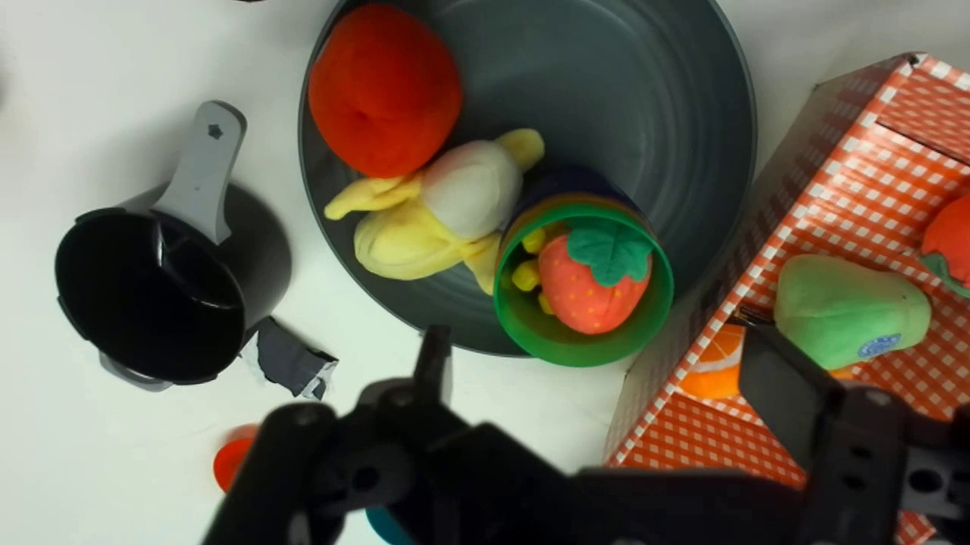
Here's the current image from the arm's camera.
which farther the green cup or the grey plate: grey plate
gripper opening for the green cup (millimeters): 86
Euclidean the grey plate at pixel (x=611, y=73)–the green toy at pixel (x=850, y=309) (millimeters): 180
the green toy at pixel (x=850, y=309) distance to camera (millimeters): 294
